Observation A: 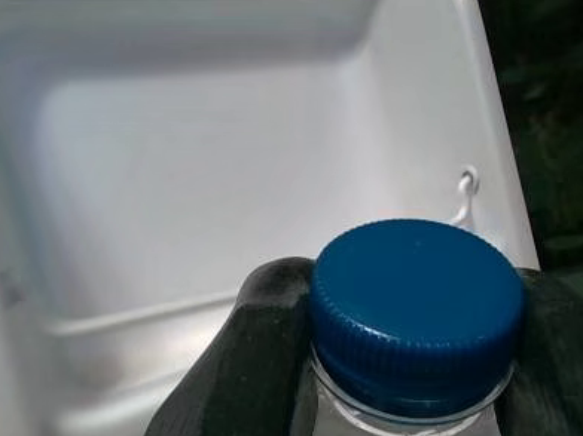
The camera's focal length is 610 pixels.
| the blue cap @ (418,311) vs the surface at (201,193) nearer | the blue cap @ (418,311) |
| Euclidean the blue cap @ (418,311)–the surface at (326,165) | 22cm |
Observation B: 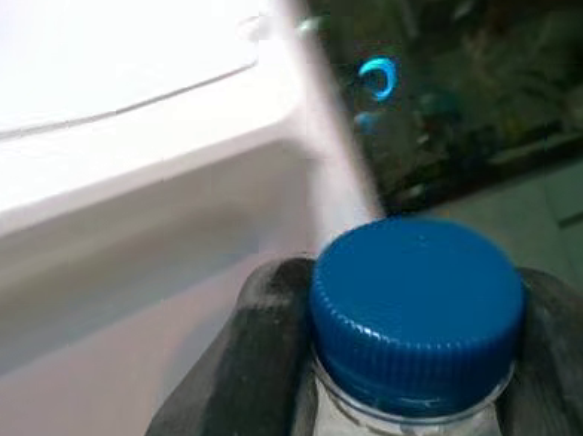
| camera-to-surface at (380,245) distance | 8cm |
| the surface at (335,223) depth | 26cm |
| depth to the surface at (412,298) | 7cm |
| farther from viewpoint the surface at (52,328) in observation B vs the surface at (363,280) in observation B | the surface at (52,328) in observation B |
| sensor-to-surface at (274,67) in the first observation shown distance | 28cm |
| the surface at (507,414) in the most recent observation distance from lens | 8cm |
